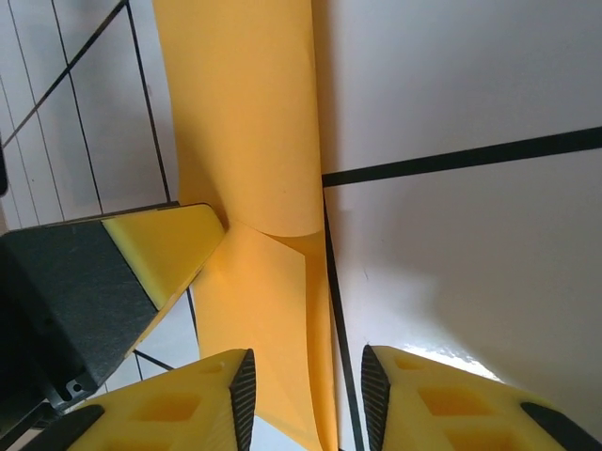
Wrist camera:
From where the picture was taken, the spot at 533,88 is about 7 centimetres away.
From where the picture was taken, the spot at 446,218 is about 9 centimetres away.
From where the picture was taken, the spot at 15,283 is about 12 centimetres away.
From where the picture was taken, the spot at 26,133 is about 35 centimetres away.
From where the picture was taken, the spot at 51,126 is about 30 centimetres away.
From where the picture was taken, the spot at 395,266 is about 11 centimetres away.
